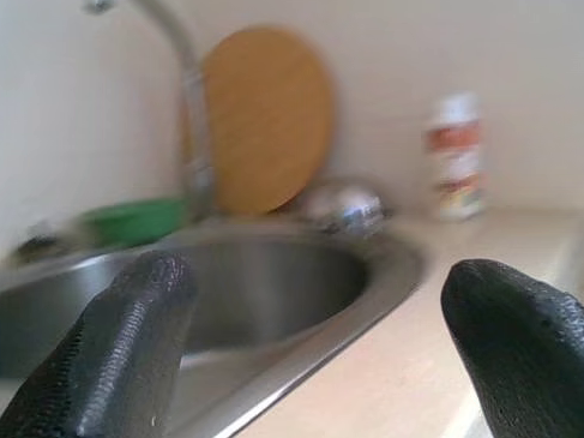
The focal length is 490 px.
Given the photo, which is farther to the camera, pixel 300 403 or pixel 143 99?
pixel 143 99

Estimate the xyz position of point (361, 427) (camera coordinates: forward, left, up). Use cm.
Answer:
(21.0, -3.0, -9.0)

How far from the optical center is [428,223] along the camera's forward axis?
21.56 inches

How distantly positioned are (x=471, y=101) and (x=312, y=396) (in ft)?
1.492

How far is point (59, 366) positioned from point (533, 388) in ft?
0.219

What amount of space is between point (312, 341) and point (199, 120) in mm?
560

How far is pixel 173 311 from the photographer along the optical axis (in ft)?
0.286

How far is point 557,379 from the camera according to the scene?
2.61 inches

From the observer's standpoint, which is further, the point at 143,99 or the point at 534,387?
the point at 143,99

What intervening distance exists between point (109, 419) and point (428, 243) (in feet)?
1.465

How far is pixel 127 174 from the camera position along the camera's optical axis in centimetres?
76.7

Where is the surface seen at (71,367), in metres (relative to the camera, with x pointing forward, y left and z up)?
(0.063, 0.029, -0.019)

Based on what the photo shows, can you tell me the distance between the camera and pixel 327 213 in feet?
1.967

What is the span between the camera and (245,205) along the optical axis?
2.534 ft

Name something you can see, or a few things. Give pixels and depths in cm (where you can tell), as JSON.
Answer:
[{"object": "small steel bowl", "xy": [342, 208], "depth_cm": 59.5}, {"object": "round wooden board", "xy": [263, 115]}]

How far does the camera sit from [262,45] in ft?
2.467

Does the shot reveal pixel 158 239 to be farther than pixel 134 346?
Yes

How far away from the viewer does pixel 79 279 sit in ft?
1.897
